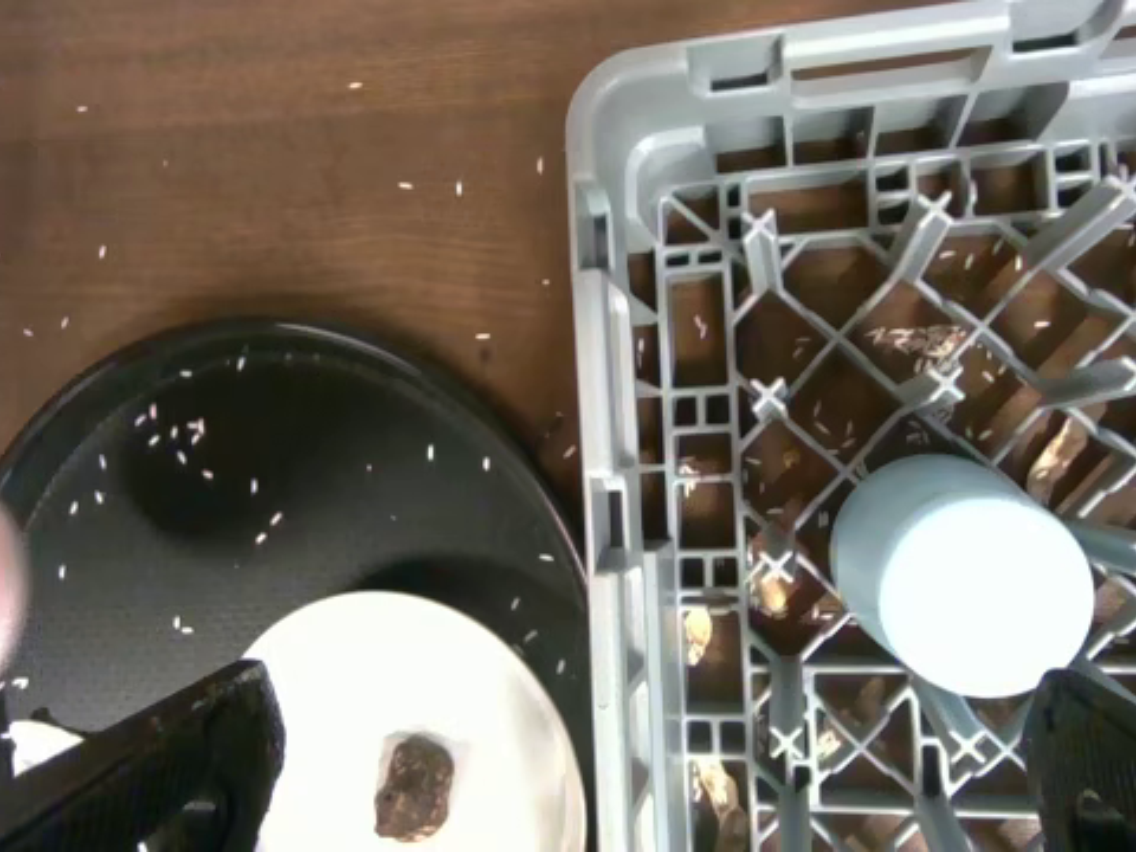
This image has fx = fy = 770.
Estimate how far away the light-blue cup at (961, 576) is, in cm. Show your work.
Physical size: about 5.6 cm
Endpoints: (897, 656), (1025, 498)
Size in the image = sqrt((1025 - 897)^2 + (656 - 498)^2) = 203 px
Distance = focal length * physical size / size in the image = 770 * 5.6 / 203 = 21.2 cm
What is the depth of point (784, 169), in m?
0.313
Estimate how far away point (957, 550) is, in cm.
20.9
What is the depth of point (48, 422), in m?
0.383
